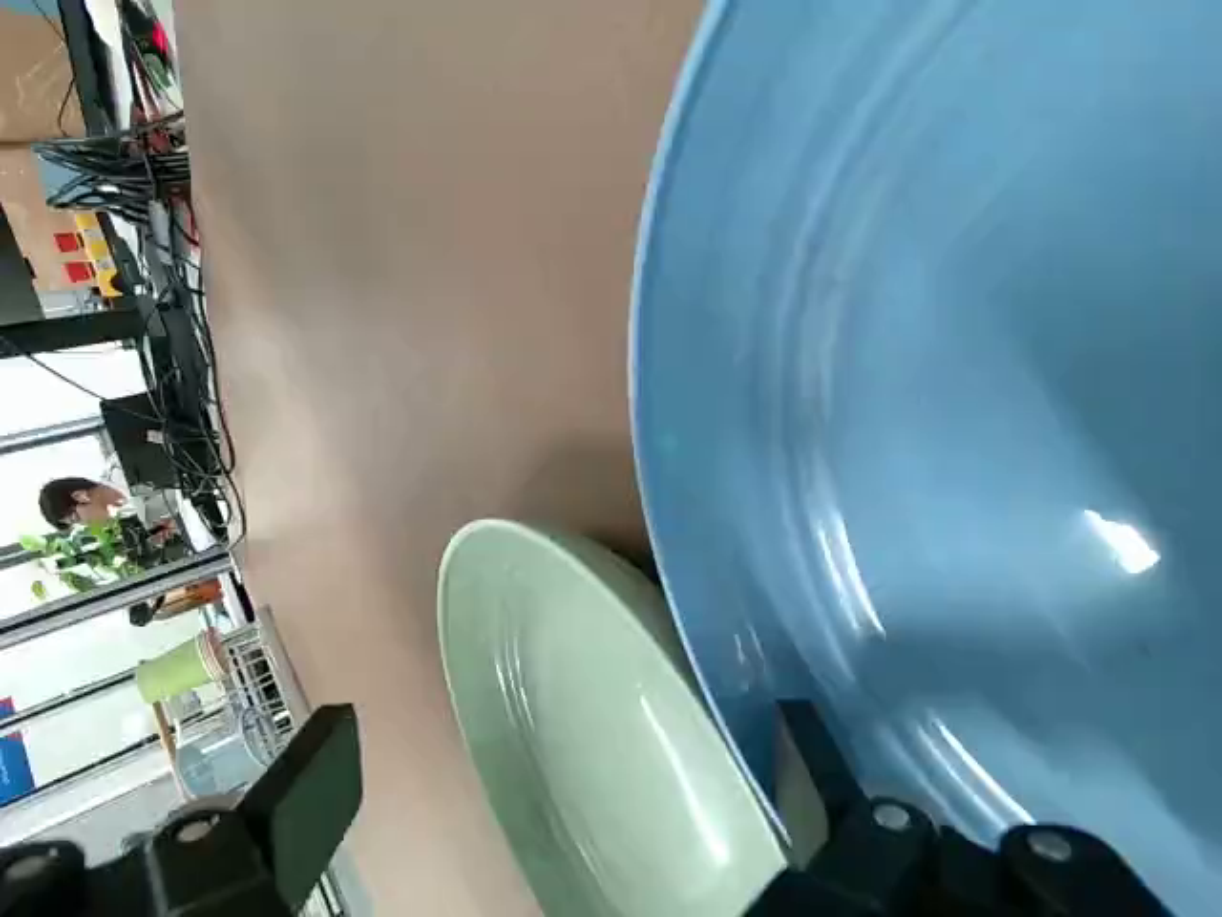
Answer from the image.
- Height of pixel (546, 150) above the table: 0.0 centimetres
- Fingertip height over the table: 5.1 centimetres
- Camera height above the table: 11.2 centimetres
